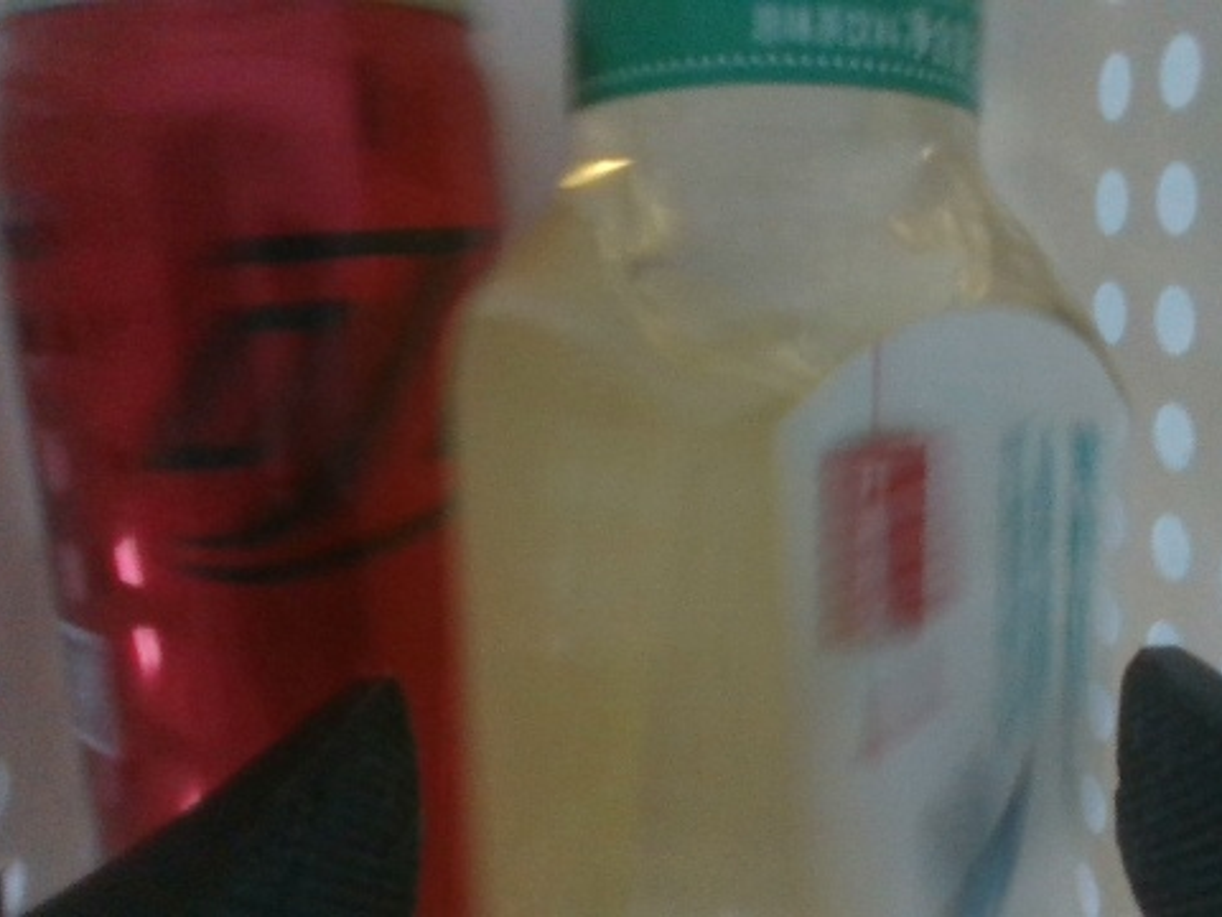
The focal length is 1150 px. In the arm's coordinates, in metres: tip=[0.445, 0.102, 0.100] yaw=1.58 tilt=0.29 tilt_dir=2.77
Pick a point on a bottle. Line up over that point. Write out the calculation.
Bottle: pixel (793, 419)
Spot straight below the gripper: (721, 586)
Error right in the image: about 0.013 m
Error up in the image: about 0.027 m
Image right, in the arm's axes = (cos(yaw), sin(yaw)) = (cos(1.58), sin(1.58)) = (-0.009, 1.000)
Image up, in the arm's axes = (-sin(yaw), cos(yaw)) = (-1.000, -0.009)
Move = error right * image right + error up * image up = 0.013 * (-0.009, 1.000) + 0.027 * (-1.000, -0.009) = (-0.027, 0.013) m
New position = tip + move = (0.445, 0.102) + (-0.027, 0.013) = (0.418, 0.115) m
Length of the move = sqrt((-0.027)^2 + 0.013^2) = 0.030 m
Lined up before the move (within 0.02 m)? 0.030 >= 0.02, so no
